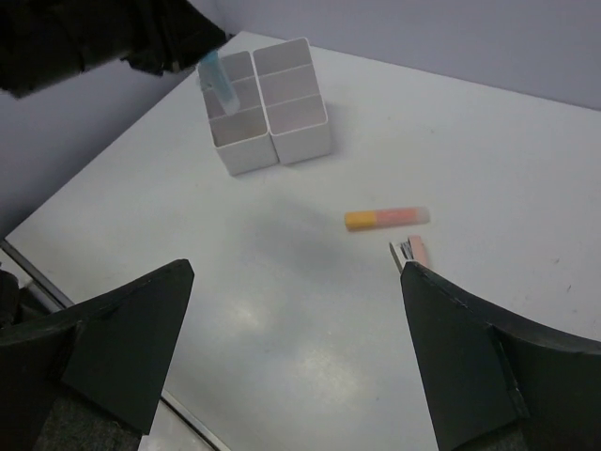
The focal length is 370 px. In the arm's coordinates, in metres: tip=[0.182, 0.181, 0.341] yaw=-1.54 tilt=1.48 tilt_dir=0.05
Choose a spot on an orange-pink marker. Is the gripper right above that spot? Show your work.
Orange-pink marker: pixel (387, 217)
Spot straight below the gripper: (363, 402)
Offset right in the picture ≈ 0.052 m
Offset up in the picture ≈ 0.238 m
Picture right, in the arm's axes = (cos(yaw), sin(yaw)) = (cos(-1.54), sin(-1.54)) = (0.031, -1.000)
Picture up, in the arm's axes = (-sin(yaw), cos(yaw)) = (1.000, 0.031)
Move = offset right × picture right + offset up × picture up = 0.052 × (0.031, -1.000) + 0.238 × (1.000, 0.031) = (0.240, -0.045) m
New position = tip + move = (0.182, 0.181) + (0.240, -0.045) = (0.422, 0.136) m
Length of the move = √(0.240² + (-0.045)²) = 0.244 m
Lined up (within 0.02 m)? 0.244 ≥ 0.02, so no
